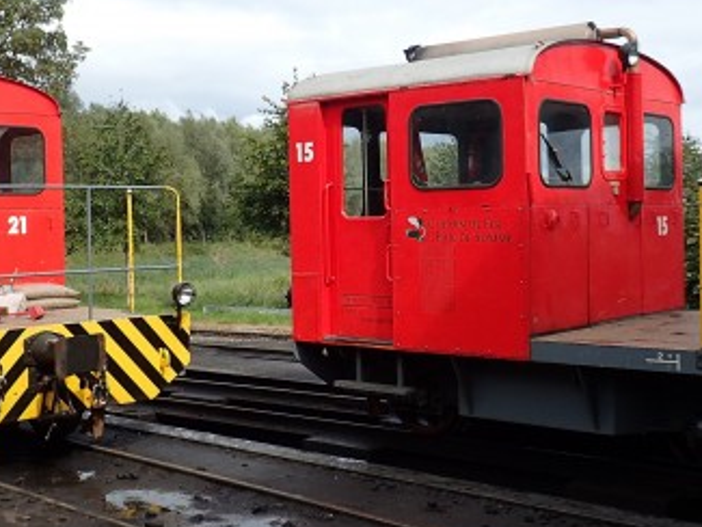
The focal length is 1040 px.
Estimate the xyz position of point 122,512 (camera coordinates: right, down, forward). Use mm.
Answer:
(-1510, 1642, 6871)

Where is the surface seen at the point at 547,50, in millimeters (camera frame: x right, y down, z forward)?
(1399, -1518, 7437)

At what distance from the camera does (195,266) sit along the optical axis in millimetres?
35751

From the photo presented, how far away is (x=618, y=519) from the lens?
254 inches

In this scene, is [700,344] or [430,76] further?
[430,76]

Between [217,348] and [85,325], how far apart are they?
7.04 metres

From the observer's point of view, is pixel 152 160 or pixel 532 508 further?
pixel 152 160

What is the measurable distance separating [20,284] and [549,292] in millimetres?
4905

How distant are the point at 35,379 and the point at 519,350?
3.56 metres

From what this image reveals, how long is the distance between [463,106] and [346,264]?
1721 mm

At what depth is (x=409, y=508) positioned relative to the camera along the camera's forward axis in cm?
686

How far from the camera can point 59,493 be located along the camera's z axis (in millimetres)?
7396

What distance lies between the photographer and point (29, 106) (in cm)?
967

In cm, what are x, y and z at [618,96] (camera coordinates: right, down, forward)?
(210, -132, 823)

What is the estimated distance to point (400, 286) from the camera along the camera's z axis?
26.2 ft

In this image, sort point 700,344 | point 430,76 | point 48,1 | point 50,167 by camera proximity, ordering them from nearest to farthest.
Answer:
point 700,344
point 430,76
point 50,167
point 48,1

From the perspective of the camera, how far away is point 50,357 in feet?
24.7

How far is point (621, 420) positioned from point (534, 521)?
1073mm

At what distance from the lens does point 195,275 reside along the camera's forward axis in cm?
3318

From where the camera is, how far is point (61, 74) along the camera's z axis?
28.1 meters

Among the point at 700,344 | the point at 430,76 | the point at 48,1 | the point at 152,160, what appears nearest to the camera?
the point at 700,344

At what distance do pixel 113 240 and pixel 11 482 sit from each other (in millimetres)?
22819

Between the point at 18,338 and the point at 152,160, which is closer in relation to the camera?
the point at 18,338
